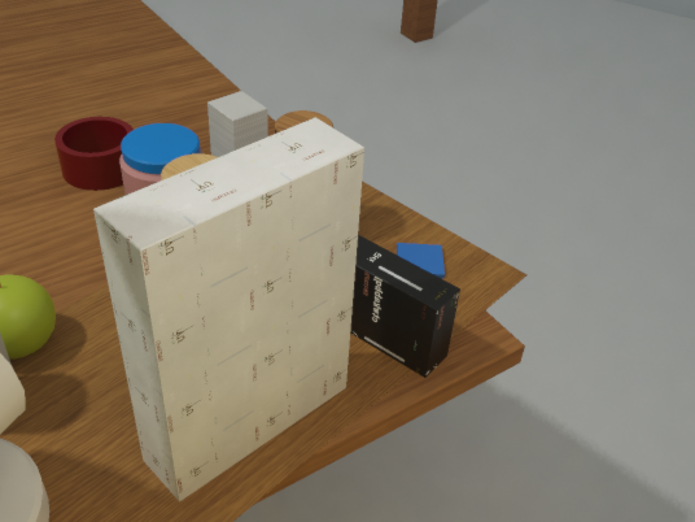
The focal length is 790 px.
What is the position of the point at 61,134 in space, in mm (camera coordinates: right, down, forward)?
(-347, -153, 970)

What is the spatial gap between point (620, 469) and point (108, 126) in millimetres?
1085

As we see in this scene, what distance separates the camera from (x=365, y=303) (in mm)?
762

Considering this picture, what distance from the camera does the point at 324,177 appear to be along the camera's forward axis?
56.0cm

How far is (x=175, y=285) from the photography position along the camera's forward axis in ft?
1.672

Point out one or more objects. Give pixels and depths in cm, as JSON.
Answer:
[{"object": "box", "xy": [235, 296], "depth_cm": 55.9}, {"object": "tile", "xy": [423, 256], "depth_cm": 89.4}]

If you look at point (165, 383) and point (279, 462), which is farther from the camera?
point (279, 462)

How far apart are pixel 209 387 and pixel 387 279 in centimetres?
21.1

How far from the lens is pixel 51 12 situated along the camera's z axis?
1.345 m

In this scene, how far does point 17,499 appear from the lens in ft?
1.971

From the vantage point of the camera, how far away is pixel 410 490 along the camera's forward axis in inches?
55.17

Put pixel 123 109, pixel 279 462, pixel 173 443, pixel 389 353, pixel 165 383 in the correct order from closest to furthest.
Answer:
1. pixel 165 383
2. pixel 173 443
3. pixel 279 462
4. pixel 389 353
5. pixel 123 109

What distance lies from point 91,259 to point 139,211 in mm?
398

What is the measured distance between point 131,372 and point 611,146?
2.049 meters

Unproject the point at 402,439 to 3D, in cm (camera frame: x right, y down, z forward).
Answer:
(10.5, 33.8, 148.6)

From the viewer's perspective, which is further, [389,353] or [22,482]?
[389,353]

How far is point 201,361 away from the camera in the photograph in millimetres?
569

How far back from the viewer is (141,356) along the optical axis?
0.556 meters
